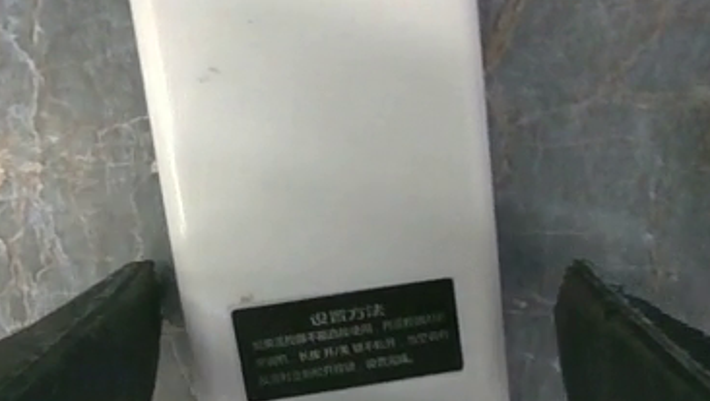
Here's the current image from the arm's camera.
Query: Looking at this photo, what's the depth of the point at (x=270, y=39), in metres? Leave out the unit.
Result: 0.128
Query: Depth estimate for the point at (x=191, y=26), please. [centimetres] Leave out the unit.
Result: 12.8
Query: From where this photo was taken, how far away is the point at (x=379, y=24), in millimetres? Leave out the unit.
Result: 128
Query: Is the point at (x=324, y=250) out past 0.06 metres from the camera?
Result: yes
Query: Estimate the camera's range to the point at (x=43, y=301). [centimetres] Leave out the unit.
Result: 15.5
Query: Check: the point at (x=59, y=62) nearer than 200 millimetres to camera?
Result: yes
